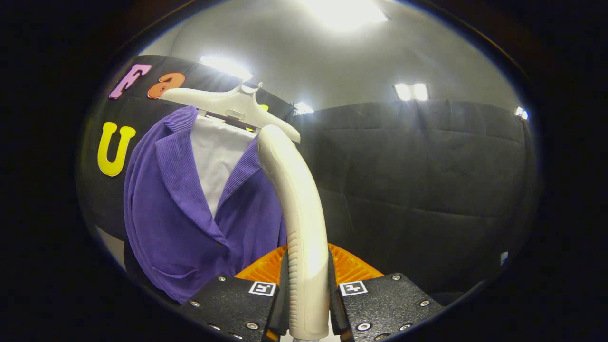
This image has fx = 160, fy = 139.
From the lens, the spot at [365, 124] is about 66.3 cm away.
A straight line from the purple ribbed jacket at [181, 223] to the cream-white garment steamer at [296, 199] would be 20.4 cm long.
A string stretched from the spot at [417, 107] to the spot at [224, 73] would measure 111.6 cm.
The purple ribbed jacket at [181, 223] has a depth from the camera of 16.9 cm.
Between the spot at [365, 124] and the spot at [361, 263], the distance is 71.3 cm.
